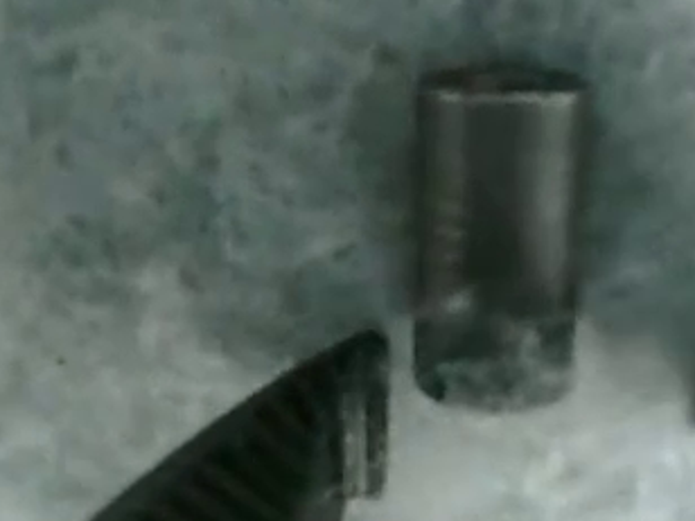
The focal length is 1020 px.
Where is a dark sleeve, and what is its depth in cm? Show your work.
Pixel: (497, 226)
Opposite edges: (491, 409), (506, 64)
Size in the image = √((506 − 491)² + (409 − 64)²) = 345 px
Physical size ≈ 3.7 cm
Depth = focal length × physical size ÷ size in the image = 1020 × 3.7 ÷ 345 = 10.9 cm
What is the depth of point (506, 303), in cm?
10.6
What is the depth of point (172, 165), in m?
0.117
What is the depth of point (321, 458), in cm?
10.4
